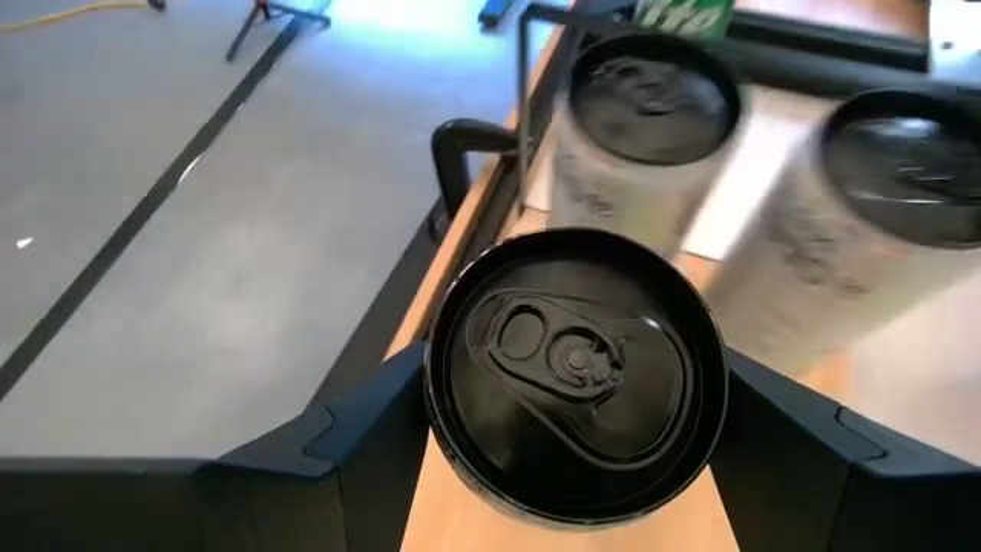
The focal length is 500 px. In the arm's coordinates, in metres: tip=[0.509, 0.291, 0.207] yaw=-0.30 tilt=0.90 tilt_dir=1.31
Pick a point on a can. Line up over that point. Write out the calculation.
Can: at (860, 239)
Going straight down, the gripper lands at: (541, 367)
Gap right in the image ≈ 0.086 m
Gap up in the image ≈ 0.035 m
Image right, in the arm's axes = (cos(yaw), sin(yaw)) = (cos(-0.30), sin(-0.30)) = (0.955, -0.296)
Image up, in the arm's axes = (-sin(yaw), cos(yaw)) = (0.296, 0.955)
Move = gap right × image right + gap up × image up = 0.086 × (0.955, -0.296) + 0.035 × (0.296, 0.955) = (0.092, 0.008) m
New position = tip + move = (0.509, 0.291) + (0.092, 0.008) = (0.601, 0.299) m
Distance to move = √(0.092² + 0.008²) = 0.092 m
Already lined up (within 0.02 m)? 0.092 ≥ 0.02, so no
